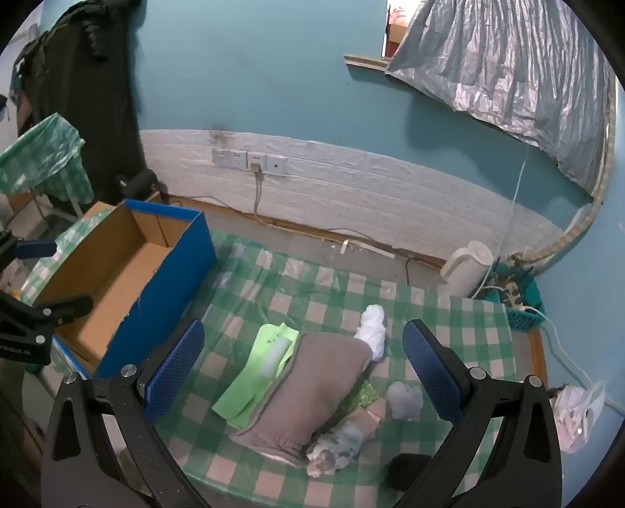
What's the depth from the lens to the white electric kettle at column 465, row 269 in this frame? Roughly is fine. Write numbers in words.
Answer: twenty-eight inches
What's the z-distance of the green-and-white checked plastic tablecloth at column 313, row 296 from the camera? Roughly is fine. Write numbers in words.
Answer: sixteen inches
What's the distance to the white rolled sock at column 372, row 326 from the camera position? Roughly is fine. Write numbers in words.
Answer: thirteen inches
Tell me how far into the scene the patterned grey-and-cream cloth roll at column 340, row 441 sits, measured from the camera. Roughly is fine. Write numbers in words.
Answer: eight inches
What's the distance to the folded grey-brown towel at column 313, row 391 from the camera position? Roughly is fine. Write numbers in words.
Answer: ten inches
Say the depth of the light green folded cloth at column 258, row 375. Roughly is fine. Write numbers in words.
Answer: twelve inches
